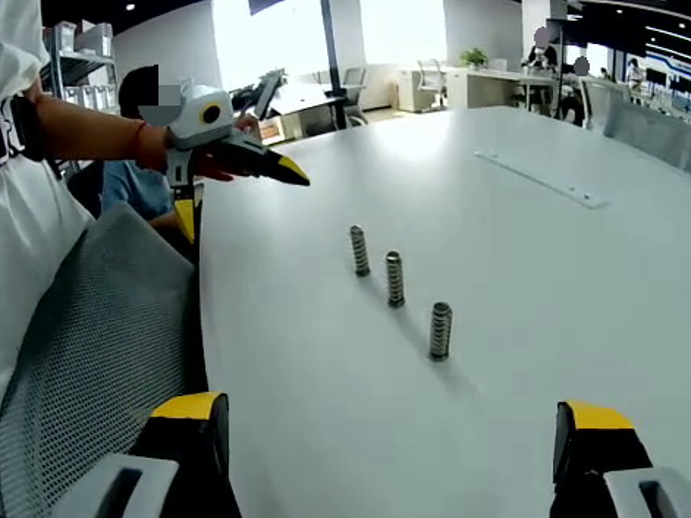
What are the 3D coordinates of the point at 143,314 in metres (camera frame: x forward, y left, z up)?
(0.277, 0.217, -0.058)

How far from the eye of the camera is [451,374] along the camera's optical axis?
22.3cm

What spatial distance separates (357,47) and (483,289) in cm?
475.2

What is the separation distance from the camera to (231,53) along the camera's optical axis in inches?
129.73

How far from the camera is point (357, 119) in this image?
2.565m

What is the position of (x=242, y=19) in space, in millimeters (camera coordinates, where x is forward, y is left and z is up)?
(3074, 1479, 3129)

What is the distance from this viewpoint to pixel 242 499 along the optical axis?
0.163 m

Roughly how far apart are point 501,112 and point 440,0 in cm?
462.9

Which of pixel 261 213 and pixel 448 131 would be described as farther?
pixel 448 131

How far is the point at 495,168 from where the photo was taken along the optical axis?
53.7cm

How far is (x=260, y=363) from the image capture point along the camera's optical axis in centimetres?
26.3

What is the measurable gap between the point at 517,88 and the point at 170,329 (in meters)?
4.729

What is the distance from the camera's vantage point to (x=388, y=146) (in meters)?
0.707

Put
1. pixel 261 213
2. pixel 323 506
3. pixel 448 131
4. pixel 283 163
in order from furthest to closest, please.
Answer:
pixel 448 131, pixel 261 213, pixel 283 163, pixel 323 506

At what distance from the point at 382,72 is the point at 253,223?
15.368 ft

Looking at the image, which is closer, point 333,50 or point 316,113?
point 333,50

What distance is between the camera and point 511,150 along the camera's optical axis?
2.019 feet

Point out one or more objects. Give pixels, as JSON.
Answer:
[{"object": "grey mesh chair", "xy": [93, 322]}]
